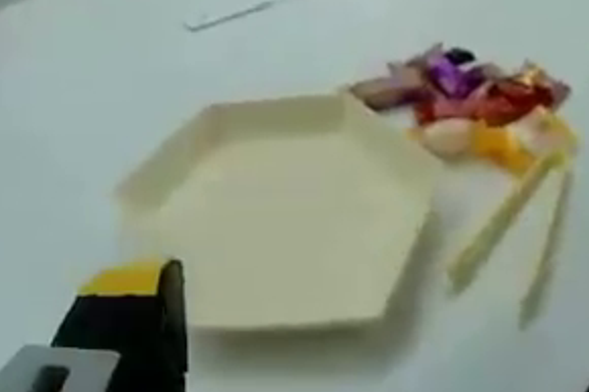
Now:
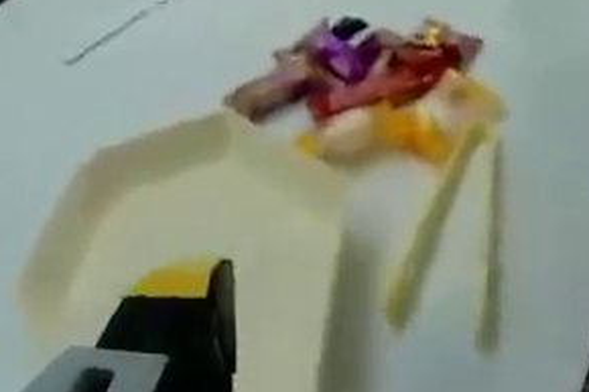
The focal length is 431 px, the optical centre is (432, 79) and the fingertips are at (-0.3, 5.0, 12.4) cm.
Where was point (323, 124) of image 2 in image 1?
[426, 126]
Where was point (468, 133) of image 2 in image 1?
[546, 157]
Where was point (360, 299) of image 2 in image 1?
[431, 263]
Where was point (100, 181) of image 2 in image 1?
[214, 128]
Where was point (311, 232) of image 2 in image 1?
[403, 204]
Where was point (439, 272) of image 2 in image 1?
[500, 257]
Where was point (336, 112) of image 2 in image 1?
[438, 119]
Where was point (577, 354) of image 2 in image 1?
out of view
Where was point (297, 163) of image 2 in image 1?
[405, 148]
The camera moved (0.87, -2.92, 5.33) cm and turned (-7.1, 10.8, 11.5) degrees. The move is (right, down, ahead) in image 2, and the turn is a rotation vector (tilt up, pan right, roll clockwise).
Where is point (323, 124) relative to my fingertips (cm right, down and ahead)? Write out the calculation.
Same point in image 1: (426, 126)
Lens distortion: small
Corrected for the turn = (426, 126) rotated by (7.1, -10.8, -11.5) degrees = (349, 81)
Shift in y = 81 - 124 = -43 px
Pixels from centre = 81 - 79 = 2 px
Depth = (focal length * move down - pixels from centre * move ahead) / shift = (431 * (-2.92) - 2 * 5.33) / (-43) = (-1258.52 - 10.66) / (-43) = -1269.18 / (-43) = 29.5 cm
Right of the camera ~ -7.6 cm
Down from the camera ~ 3.2 cm
From the fingertips = (right, down, depth) - fingertips = (-7.6, 3.2, 29.5) - (-0.3, 5.0, 12.4) = (-7.3, -1.8, 17.1) cm
Between the fingers? no
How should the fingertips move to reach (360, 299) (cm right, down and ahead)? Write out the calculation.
Same point in image 1: (431, 263)
Lens distortion: too large to triangulate
Estimated depth ~ 19.7 cm
Right of the camera ~ -3.7 cm
Down from the camera ~ 11.3 cm
From the fingertips = (right, down, depth) - fingertips = (-3.7, 11.3, 19.7) - (-0.3, 5.0, 12.4) = (-3.4, 6.3, 7.3) cm
Between the fingers? no
